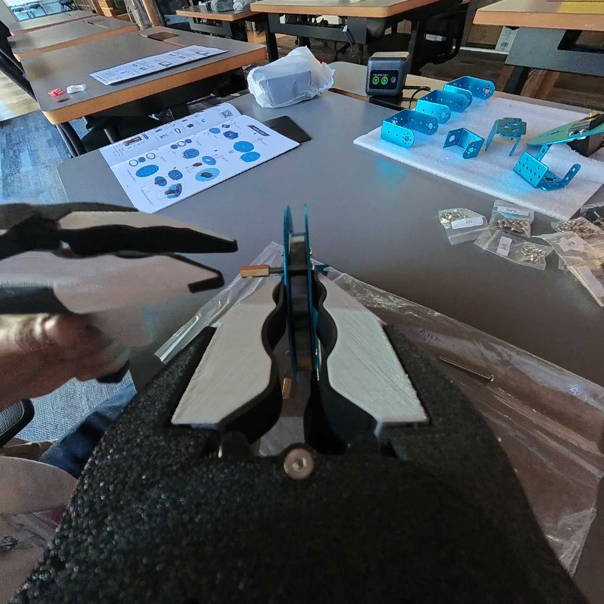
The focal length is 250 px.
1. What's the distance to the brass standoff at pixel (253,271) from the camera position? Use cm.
13.3 cm.
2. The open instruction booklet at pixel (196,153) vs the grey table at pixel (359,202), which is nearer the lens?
The grey table.
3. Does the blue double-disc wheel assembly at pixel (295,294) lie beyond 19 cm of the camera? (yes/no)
No.
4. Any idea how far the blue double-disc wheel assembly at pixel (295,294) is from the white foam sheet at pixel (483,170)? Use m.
0.375 m.
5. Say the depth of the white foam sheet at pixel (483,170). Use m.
0.343 m.
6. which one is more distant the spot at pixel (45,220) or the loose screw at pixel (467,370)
The loose screw at pixel (467,370).
